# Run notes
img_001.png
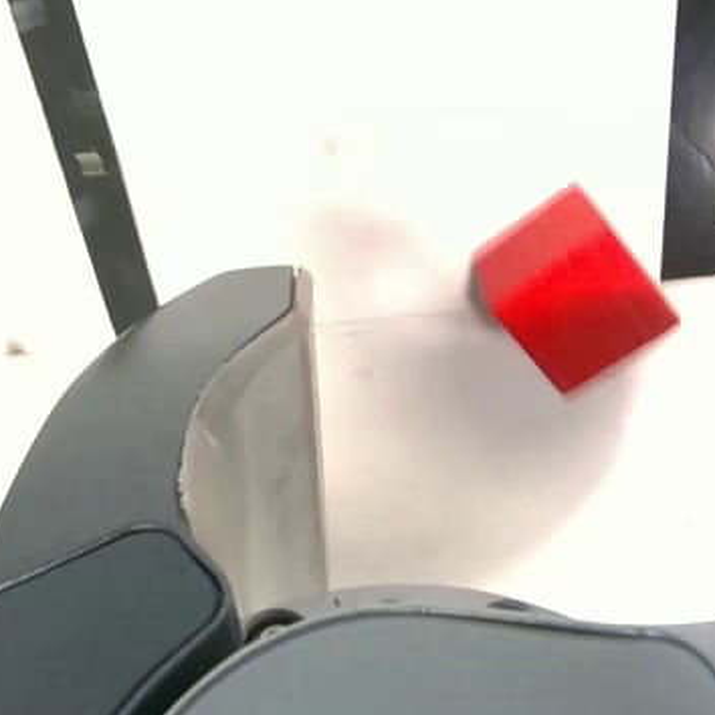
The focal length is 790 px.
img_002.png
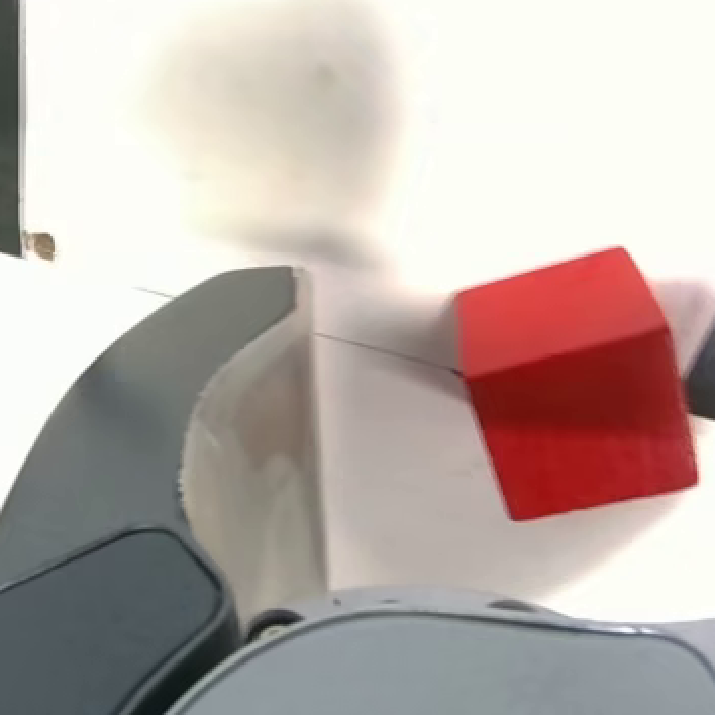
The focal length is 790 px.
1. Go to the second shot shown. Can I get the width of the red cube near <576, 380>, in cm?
I'd put it at 4.0 cm.
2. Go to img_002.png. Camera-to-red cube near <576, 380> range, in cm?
About 15.4 cm from the camera.
